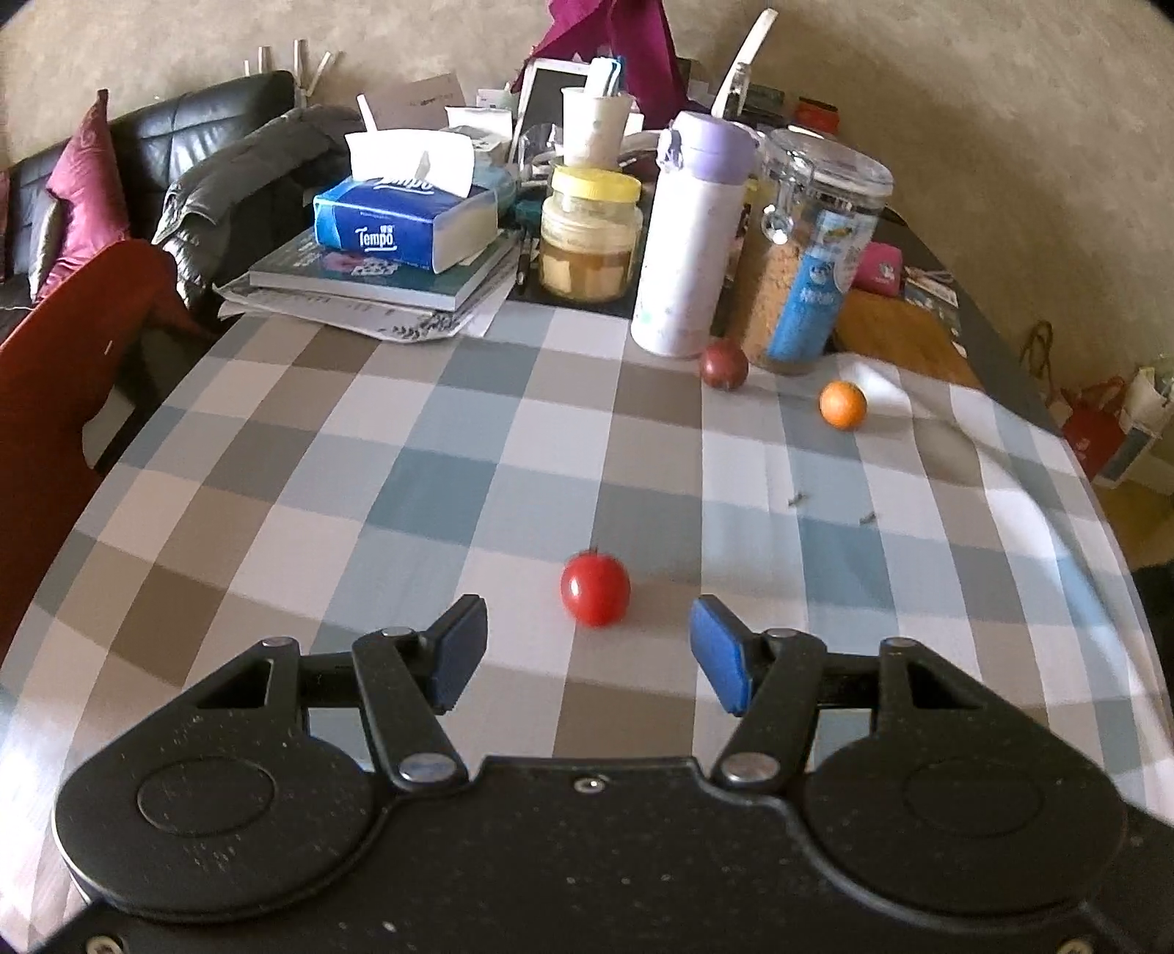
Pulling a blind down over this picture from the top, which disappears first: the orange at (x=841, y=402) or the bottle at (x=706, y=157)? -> the bottle
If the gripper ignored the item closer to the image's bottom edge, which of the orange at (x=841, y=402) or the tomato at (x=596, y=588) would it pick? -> the orange
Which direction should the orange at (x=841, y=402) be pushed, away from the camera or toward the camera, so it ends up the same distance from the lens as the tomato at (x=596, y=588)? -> toward the camera
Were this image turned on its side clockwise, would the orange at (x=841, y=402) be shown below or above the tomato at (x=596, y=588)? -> below
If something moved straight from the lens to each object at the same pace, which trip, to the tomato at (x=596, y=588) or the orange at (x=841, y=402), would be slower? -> the orange
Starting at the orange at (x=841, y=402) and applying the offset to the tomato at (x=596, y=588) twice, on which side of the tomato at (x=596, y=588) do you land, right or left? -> left
